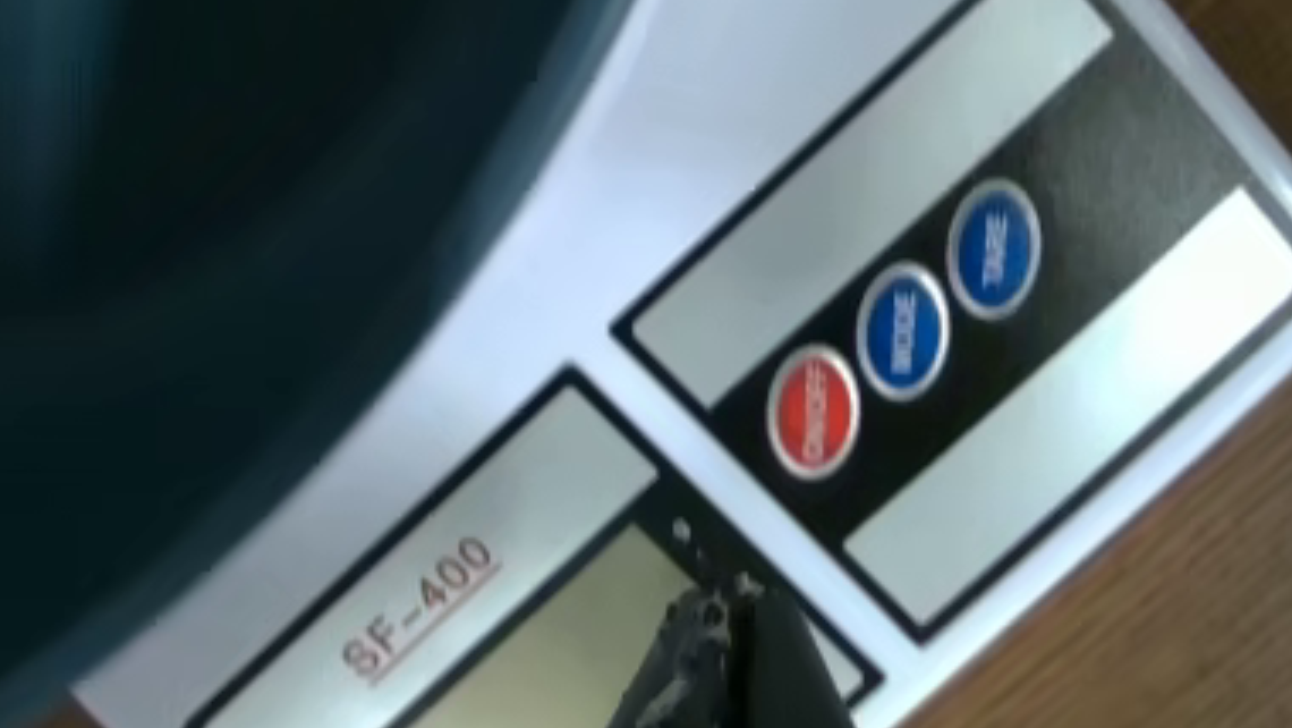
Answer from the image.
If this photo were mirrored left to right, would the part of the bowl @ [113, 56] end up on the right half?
Yes
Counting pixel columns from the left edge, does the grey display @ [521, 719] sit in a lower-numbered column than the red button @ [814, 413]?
Yes
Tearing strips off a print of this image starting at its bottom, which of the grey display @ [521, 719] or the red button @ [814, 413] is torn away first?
The grey display
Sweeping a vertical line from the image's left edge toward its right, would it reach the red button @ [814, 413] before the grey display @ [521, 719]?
No
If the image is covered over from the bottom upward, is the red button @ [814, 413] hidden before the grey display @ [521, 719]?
No
